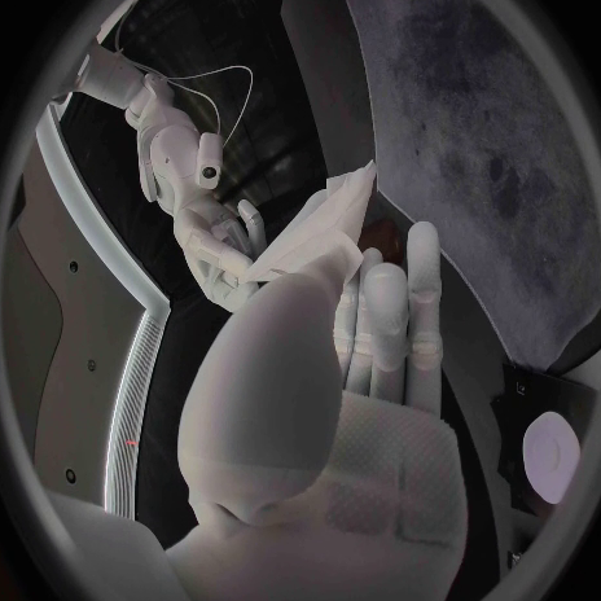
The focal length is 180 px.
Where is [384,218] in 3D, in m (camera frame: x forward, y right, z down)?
(0.310, 0.164, -0.132)

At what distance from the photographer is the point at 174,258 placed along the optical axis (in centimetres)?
114.8

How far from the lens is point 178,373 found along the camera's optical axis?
930 millimetres

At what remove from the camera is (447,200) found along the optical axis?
0.136m

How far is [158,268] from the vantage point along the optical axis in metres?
1.189

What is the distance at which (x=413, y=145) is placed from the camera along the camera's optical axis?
0.153m

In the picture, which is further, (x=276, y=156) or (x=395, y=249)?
(x=276, y=156)

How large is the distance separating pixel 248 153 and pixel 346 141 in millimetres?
772

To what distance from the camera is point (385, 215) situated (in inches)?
11.86

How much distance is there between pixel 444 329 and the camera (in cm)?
20.8

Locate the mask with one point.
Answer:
[311, 232]

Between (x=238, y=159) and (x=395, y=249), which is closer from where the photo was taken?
(x=395, y=249)

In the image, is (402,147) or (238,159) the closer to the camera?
(402,147)

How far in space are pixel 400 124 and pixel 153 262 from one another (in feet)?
5.460

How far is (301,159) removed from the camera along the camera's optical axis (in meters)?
0.907

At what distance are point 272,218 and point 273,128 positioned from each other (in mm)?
471

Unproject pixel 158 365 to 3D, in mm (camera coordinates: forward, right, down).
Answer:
(1060, -1095, 394)

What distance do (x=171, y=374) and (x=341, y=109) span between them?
4.472 feet
